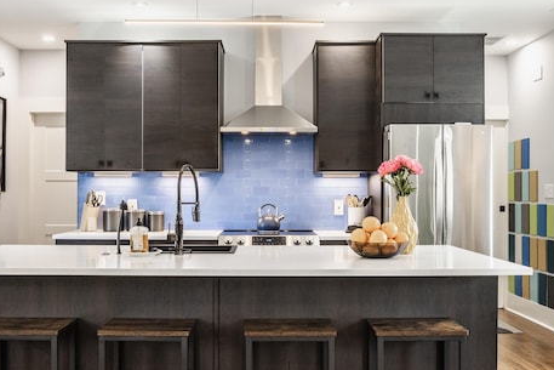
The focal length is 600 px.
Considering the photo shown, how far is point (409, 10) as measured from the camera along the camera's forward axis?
5.19 metres

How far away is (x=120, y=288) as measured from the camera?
2.85 metres

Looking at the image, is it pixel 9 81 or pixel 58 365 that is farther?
pixel 9 81

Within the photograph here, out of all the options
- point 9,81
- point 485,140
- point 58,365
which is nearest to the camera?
point 58,365

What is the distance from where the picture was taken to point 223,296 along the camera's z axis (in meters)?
2.84

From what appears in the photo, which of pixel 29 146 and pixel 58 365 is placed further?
pixel 29 146

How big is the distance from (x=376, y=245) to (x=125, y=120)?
119 inches

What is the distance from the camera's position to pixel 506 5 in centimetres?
493

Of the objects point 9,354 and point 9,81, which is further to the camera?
point 9,81

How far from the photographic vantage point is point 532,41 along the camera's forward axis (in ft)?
19.6

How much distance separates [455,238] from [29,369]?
3.26 meters

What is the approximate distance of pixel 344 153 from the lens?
5.28 metres

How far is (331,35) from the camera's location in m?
5.56

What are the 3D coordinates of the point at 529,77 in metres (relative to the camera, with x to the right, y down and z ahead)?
(2.54, -1.08, 6.06)

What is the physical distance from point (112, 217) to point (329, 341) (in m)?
3.23

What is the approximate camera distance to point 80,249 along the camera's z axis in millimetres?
3433

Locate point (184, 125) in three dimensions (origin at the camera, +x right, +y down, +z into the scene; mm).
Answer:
(-792, -509, 5180)

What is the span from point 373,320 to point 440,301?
0.36m

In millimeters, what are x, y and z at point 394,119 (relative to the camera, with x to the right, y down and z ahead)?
(981, -544, 5016)

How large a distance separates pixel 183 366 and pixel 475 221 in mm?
3038

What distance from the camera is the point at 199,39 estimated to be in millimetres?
5500

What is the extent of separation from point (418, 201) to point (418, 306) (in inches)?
78.7

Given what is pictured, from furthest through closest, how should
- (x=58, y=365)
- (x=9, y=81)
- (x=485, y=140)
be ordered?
(x=9, y=81)
(x=485, y=140)
(x=58, y=365)
